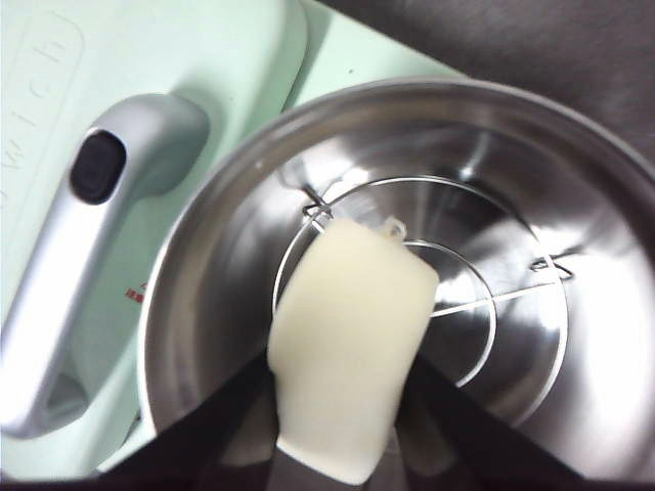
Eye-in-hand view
the smooth cream bun width across: 3 cm
the smooth cream bun maximum length: 6 cm
